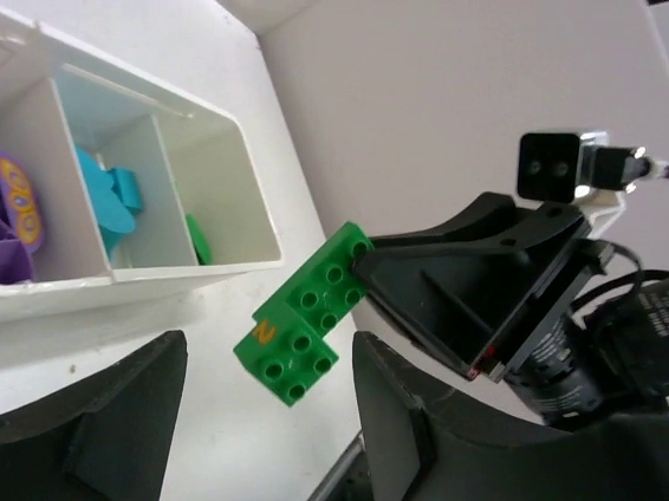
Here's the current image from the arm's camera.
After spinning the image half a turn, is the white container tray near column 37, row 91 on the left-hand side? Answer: no
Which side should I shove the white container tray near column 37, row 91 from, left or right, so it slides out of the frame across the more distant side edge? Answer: left
